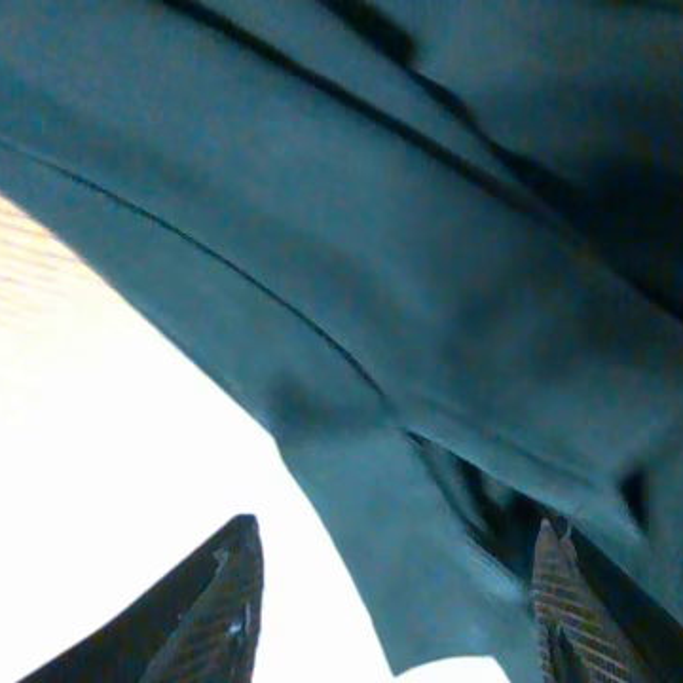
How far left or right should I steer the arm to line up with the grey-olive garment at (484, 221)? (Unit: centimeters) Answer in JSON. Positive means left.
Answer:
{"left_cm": -2.4}
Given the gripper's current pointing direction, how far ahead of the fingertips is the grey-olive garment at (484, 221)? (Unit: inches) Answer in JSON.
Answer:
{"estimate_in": 4.1}
